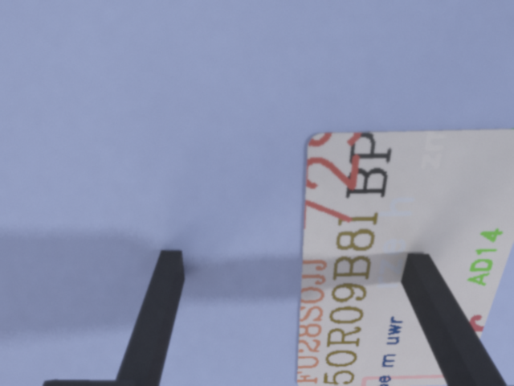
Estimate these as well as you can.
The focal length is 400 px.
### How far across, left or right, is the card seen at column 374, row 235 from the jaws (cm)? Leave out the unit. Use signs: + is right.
2.0

